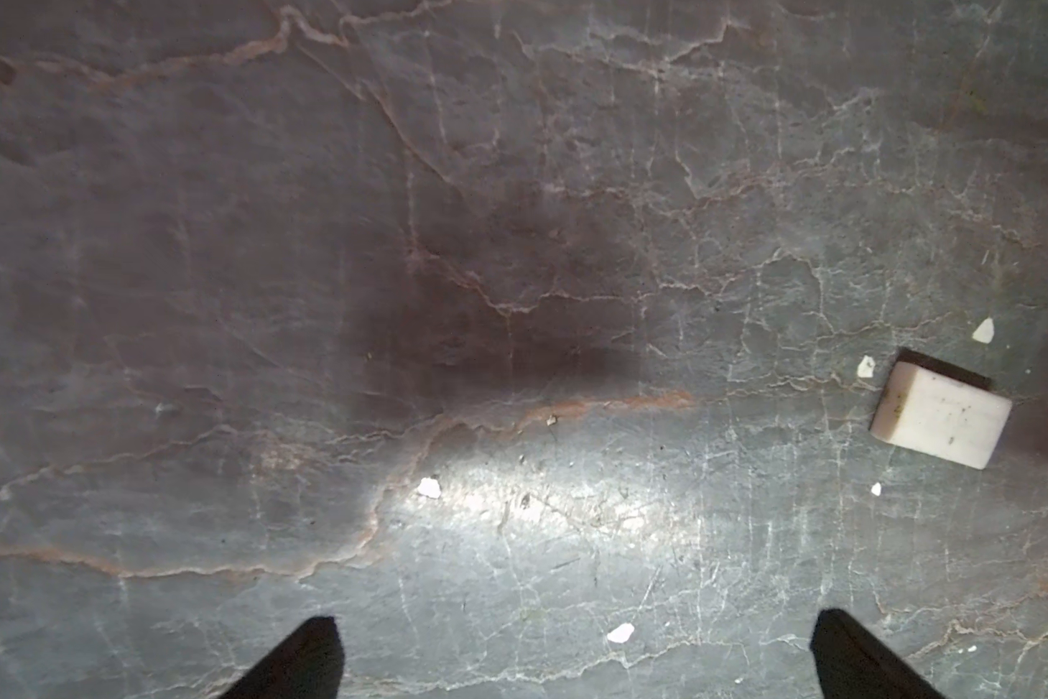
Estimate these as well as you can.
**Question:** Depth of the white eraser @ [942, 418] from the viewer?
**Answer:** 6.3 inches.

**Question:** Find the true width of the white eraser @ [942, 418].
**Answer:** 0.9 inches.

